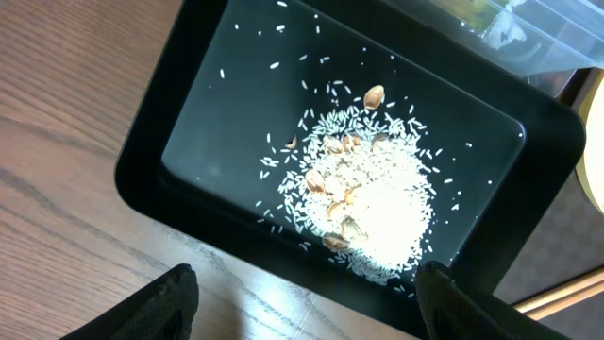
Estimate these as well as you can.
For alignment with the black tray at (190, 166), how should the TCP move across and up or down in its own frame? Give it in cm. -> left by 8.9 and down by 3.0
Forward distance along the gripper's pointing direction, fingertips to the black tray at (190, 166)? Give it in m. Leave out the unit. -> 0.145
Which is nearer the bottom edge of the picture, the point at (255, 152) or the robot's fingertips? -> the robot's fingertips
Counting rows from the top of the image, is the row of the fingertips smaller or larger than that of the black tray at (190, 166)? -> larger
